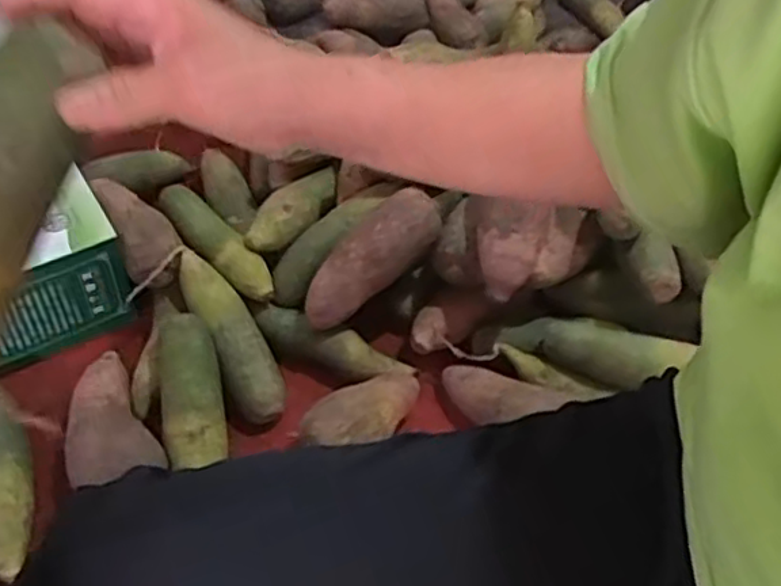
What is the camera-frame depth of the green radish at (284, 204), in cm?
87.9
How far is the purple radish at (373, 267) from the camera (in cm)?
82.3
